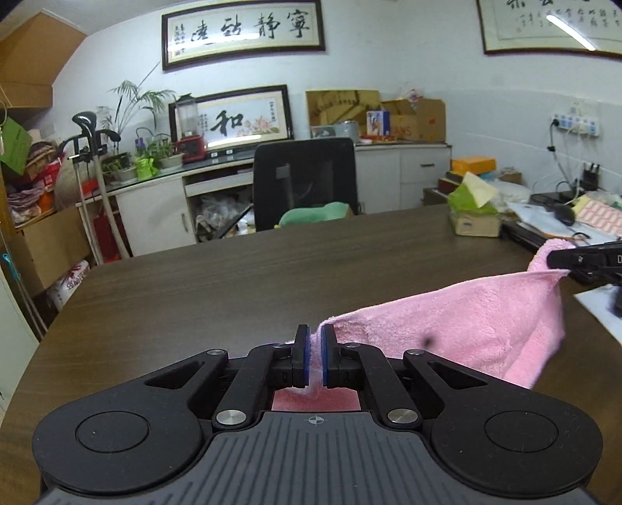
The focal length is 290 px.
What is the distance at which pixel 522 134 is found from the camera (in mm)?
1077

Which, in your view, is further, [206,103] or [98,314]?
[206,103]

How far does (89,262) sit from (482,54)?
8.199 ft

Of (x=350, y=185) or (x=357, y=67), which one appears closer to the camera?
(x=350, y=185)

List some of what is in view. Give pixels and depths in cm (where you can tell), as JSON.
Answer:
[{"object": "dark wooden table", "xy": [218, 288], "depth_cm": 41.2}, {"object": "black office chair", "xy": [305, 183], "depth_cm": 114.1}, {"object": "pink towel", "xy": [459, 326]}]

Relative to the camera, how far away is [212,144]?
1745mm

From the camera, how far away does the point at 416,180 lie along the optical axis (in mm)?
1669

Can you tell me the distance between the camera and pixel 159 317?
352 mm

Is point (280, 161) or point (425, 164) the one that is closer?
point (280, 161)

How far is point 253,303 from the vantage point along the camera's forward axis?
0.37 metres

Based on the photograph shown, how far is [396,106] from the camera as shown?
5.528 feet

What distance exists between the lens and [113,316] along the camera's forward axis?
0.36 m

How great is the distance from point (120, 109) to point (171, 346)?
1.83 metres

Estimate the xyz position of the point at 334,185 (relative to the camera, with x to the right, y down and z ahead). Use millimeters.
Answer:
(60, -306, 1112)

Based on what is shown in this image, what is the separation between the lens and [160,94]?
4.679ft

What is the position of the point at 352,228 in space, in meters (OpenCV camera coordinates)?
(0.068, -0.070, 0.578)

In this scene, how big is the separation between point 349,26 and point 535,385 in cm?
232.8

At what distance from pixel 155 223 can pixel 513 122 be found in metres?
1.94
